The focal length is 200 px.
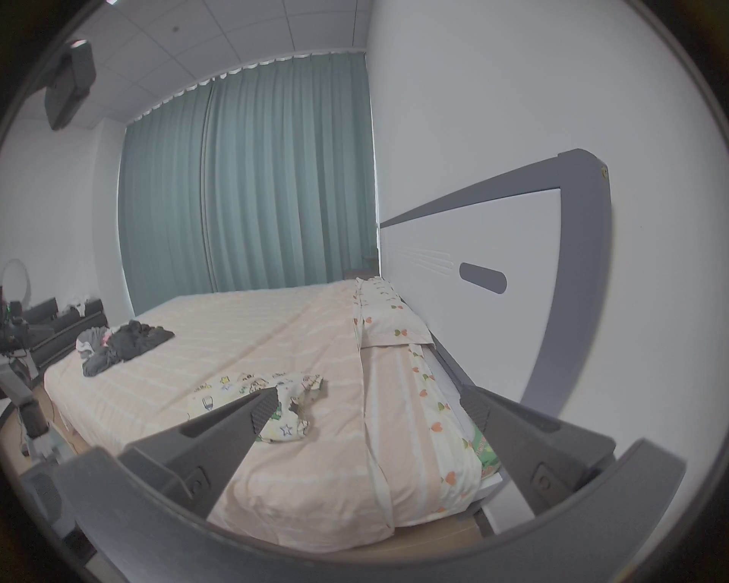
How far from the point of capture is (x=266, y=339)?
2.261 ft

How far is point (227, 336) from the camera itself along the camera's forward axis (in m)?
0.728

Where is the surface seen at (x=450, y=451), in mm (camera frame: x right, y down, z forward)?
(150, 274, 264)

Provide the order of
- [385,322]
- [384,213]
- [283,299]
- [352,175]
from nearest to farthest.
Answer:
[385,322] → [283,299] → [384,213] → [352,175]

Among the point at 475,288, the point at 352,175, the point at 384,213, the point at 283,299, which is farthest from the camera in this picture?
the point at 352,175

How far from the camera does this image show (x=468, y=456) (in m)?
0.250

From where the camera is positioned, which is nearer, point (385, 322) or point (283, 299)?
point (385, 322)

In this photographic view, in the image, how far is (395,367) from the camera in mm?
537

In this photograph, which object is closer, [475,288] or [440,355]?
[475,288]

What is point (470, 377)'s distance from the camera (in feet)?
1.334

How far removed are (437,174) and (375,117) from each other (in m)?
1.477

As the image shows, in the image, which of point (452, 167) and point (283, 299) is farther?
point (283, 299)

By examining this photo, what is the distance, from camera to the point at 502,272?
0.975 feet

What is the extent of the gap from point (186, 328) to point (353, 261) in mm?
1518

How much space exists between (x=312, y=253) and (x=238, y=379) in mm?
1562

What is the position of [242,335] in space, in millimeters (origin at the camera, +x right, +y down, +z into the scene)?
(-511, 183, 739)

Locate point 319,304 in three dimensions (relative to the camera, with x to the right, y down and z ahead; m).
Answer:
(-0.194, 0.054, 0.846)

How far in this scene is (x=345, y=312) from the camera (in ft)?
2.235

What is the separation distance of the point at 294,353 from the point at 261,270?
5.047 ft

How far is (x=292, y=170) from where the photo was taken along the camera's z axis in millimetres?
1590

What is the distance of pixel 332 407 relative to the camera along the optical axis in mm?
382

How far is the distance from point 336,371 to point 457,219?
0.485 meters

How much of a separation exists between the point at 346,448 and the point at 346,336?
0.326m
